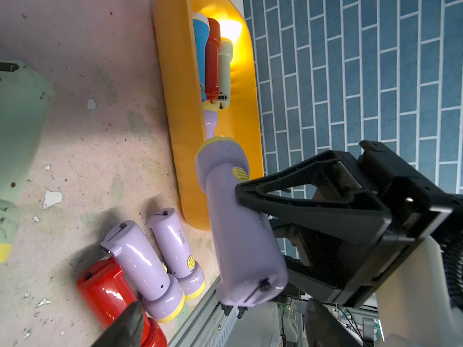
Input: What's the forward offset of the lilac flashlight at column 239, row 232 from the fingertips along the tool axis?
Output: Something like 1.3 in.
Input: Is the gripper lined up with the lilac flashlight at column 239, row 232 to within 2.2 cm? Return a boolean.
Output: True
